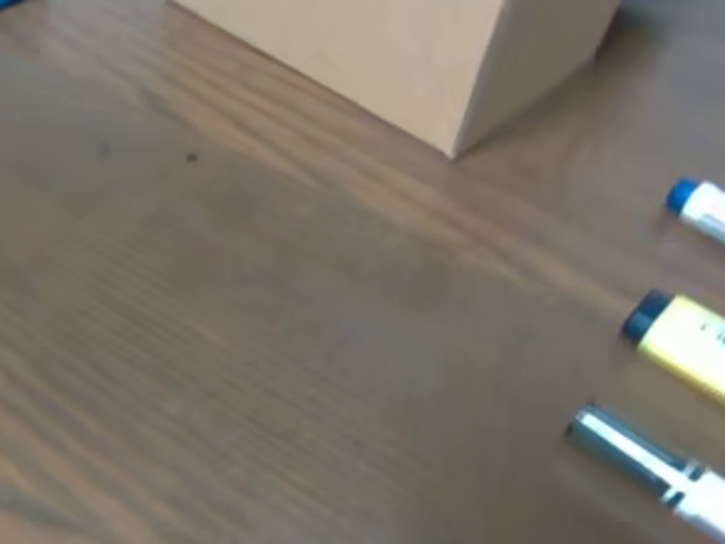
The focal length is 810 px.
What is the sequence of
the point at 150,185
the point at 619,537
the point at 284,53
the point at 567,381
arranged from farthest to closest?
1. the point at 284,53
2. the point at 150,185
3. the point at 567,381
4. the point at 619,537

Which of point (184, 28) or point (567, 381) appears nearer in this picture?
point (567, 381)

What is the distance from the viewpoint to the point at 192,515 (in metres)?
0.231

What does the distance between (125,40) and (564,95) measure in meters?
0.223

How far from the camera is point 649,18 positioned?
1.680 feet

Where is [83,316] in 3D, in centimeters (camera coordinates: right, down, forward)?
(-9.9, 1.5, 27.4)

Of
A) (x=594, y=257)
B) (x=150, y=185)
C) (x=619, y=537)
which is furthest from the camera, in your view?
(x=594, y=257)

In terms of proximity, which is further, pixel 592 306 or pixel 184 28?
pixel 184 28

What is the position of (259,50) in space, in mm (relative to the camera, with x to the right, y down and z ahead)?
(-54, -113, 418)

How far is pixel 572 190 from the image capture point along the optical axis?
0.382 metres

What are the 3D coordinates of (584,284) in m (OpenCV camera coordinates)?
(0.084, 0.006, 0.339)

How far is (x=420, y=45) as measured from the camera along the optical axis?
360 mm

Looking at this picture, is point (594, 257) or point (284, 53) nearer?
point (594, 257)

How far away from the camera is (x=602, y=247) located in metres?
0.357

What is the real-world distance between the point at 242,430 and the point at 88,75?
21.3cm

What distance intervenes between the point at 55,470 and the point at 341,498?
0.289 feet

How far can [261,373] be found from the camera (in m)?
0.274

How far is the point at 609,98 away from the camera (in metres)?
0.442

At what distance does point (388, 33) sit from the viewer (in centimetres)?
36.6

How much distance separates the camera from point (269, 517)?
23.6 centimetres

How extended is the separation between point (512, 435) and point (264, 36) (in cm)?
23.9

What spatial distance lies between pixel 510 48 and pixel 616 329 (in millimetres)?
123

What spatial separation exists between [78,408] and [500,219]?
0.195 meters
